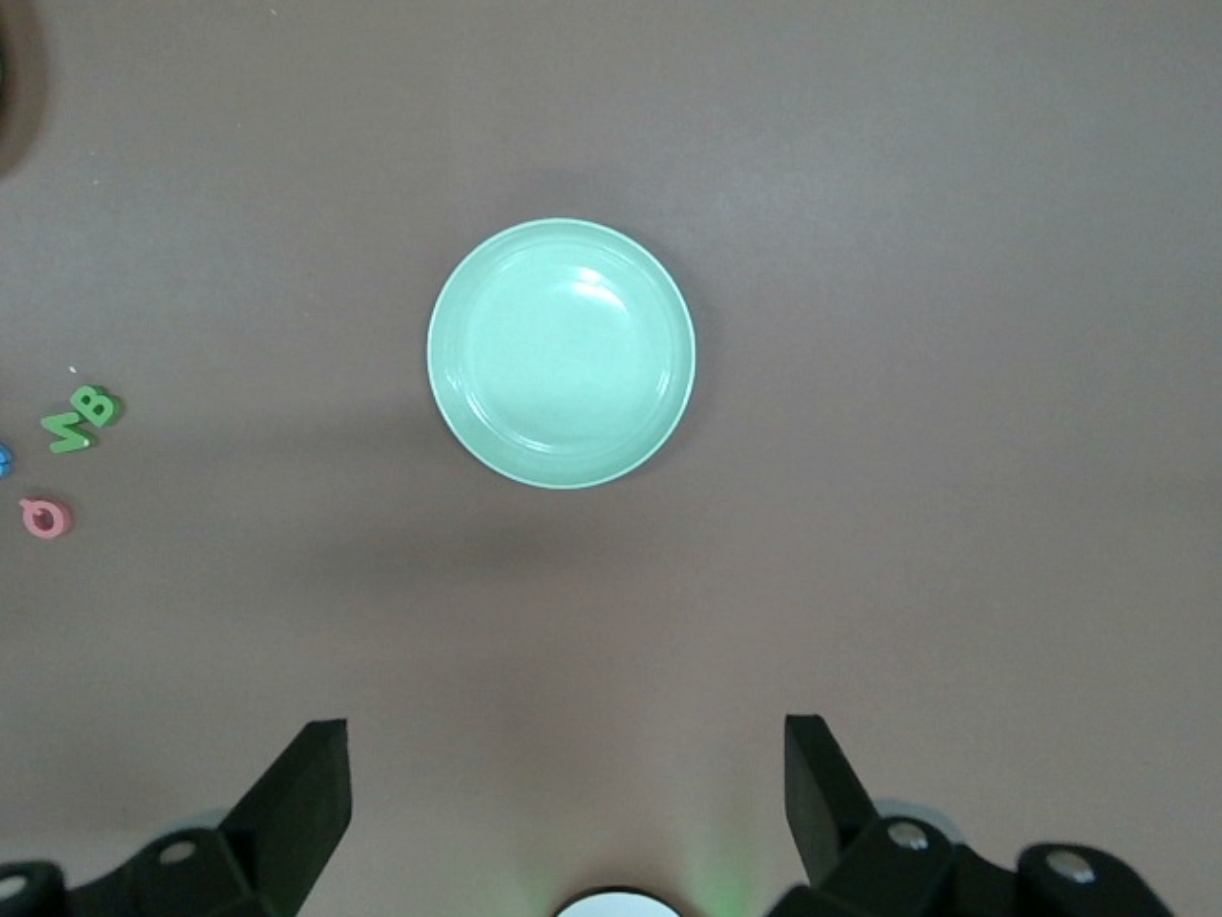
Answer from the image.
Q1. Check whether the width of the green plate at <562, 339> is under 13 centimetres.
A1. no

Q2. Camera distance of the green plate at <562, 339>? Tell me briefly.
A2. Maybe 56.2 centimetres.

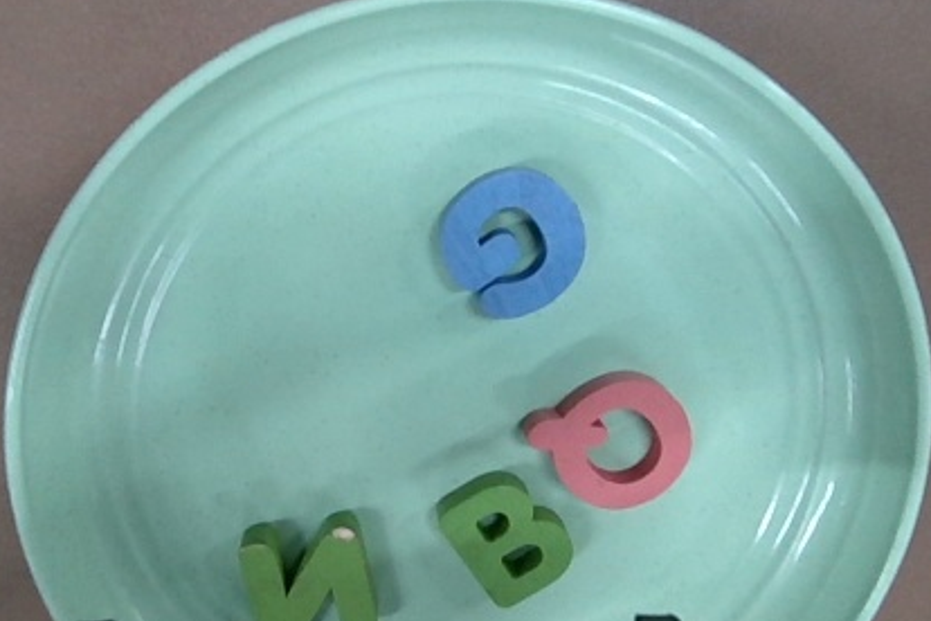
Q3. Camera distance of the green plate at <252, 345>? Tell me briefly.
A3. Maybe 19.9 centimetres.

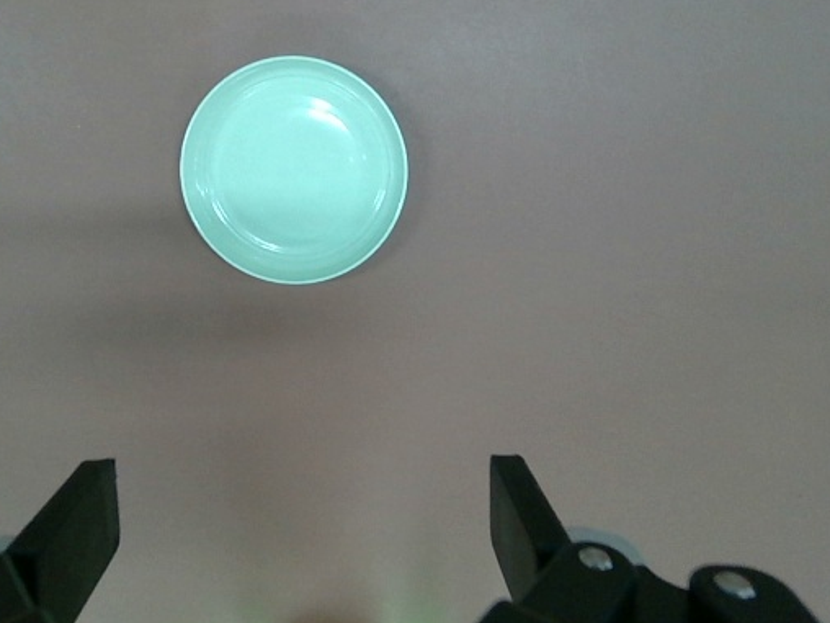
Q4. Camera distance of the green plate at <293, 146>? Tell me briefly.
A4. Maybe 56.6 centimetres.

